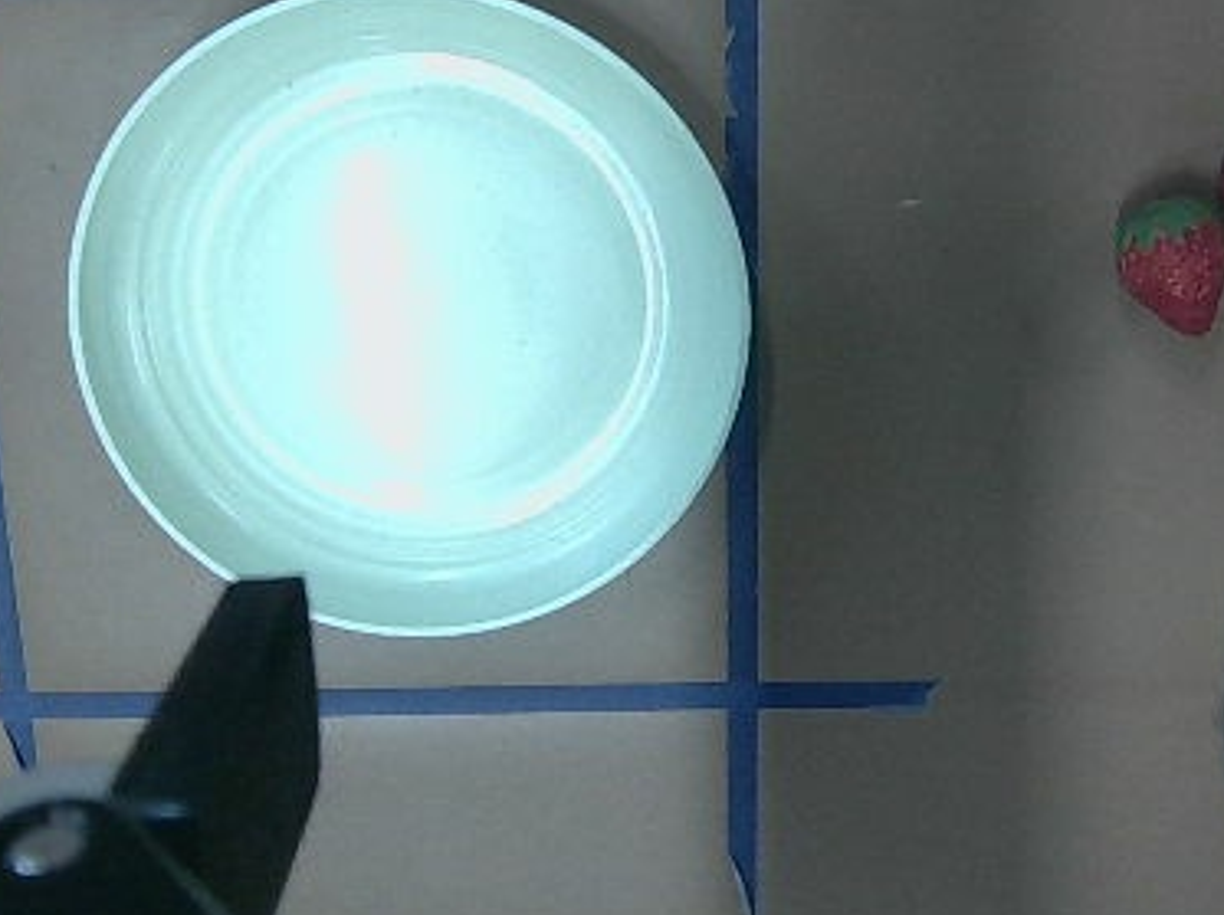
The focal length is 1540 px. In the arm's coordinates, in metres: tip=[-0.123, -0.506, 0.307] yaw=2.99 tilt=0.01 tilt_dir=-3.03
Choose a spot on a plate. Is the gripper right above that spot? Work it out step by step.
Plate: at (411, 286)
Spot straight below the gripper: (709, 179)
Offset right in the image: about -0.090 m
Offset up in the image: about -0.034 m
Image right, in the arm's axes = (cos(yaw), sin(yaw)) = (cos(2.99), sin(2.99)) = (-0.989, 0.151)
Image up, in the arm's axes = (-sin(yaw), cos(yaw)) = (-0.151, -0.989)
Move = offset right * image right + offset up * image up = -0.090 * (-0.989, 0.151) + (-0.034) * (-0.151, -0.989) = (0.094, 0.020) m
Goal = tip + move = (-0.123, -0.506) + (0.094, 0.020) = (-0.029, -0.486) m
Distance to move = sqrt(0.094^2 + 0.020^2) = 0.096 m
Lined up (within 0.02 m)? 0.096 >= 0.02, so no
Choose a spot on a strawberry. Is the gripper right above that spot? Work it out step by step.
Strawberry: at (1169, 244)
Spot straight below the gripper: (709, 179)
Offset right in the image: about 0.131 m
Offset up in the image: about -0.021 m
Image right, in the arm's axes = (cos(yaw), sin(yaw)) = (cos(2.99), sin(2.99)) = (-0.989, 0.151)
Image up, in the arm's axes = (-sin(yaw), cos(yaw)) = (-0.151, -0.989)
Move = offset right * image right + offset up * image up = 0.131 * (-0.989, 0.151) + (-0.021) * (-0.151, -0.989) = (-0.126, 0.041) m
Goal = tip + move = (-0.123, -0.506) + (-0.126, 0.041) = (-0.249, -0.465) m
Distance to move = sqrt((-0.126)^2 + 0.041^2) = 0.133 m
Lined up (within 0.02 m)? 0.133 >= 0.02, so no
